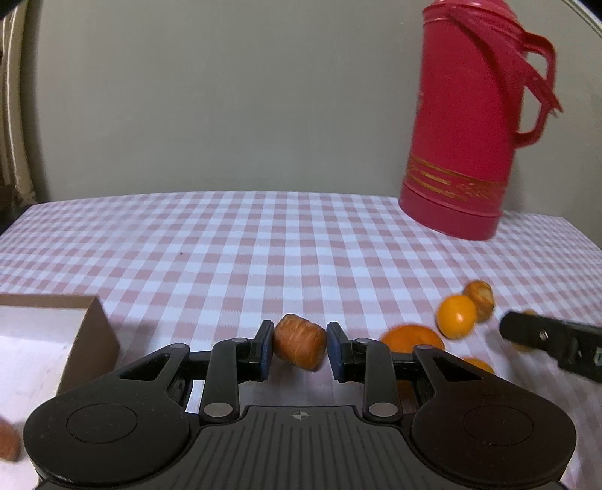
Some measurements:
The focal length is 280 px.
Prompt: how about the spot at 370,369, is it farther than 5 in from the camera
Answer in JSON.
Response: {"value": false}

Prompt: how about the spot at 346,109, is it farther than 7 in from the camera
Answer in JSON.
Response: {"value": true}

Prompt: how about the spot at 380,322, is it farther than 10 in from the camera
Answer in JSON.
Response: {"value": false}

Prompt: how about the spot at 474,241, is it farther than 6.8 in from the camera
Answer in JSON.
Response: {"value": true}

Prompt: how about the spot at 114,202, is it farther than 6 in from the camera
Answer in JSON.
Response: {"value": true}

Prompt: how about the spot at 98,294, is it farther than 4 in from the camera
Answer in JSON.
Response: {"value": true}

